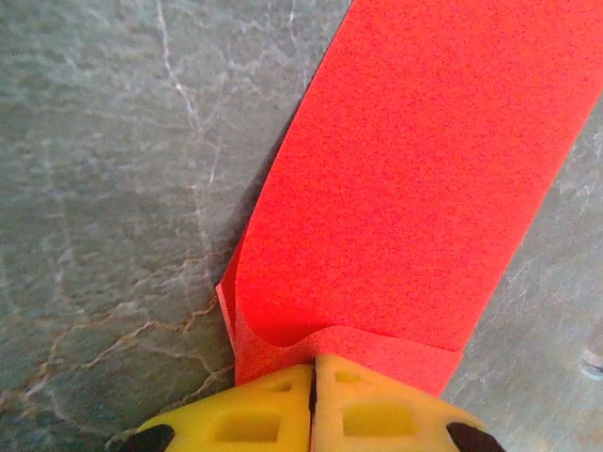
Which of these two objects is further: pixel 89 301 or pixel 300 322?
pixel 300 322

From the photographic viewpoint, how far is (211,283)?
0.069 metres

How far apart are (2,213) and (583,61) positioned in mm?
145

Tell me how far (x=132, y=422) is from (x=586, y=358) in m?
0.297

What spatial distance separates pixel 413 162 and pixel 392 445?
57 mm

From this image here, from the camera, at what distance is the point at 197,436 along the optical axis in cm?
6.1

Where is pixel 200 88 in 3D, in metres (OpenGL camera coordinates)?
(-0.014, 0.019, -0.057)

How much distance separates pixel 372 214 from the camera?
9.0cm

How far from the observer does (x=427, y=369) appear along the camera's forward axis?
0.408 ft

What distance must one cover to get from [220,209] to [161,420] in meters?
0.034

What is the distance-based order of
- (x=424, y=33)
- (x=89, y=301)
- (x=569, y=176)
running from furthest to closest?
1. (x=569, y=176)
2. (x=424, y=33)
3. (x=89, y=301)

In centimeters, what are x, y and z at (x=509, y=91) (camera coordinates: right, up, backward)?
(5.2, 3.4, -10.3)

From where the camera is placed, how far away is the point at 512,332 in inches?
6.53

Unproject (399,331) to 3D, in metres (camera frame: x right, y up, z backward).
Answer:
(0.026, -0.028, -0.111)

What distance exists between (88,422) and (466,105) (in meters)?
0.096

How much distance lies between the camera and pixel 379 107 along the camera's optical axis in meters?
0.080

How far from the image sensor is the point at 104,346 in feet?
0.202

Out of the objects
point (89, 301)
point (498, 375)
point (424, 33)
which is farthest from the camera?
point (498, 375)

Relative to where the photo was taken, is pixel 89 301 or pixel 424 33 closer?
pixel 89 301

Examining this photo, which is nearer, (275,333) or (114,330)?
(114,330)

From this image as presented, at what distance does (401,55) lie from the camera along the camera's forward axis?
0.258 feet

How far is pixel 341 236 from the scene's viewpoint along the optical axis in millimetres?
87

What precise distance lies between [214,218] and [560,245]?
0.155 metres
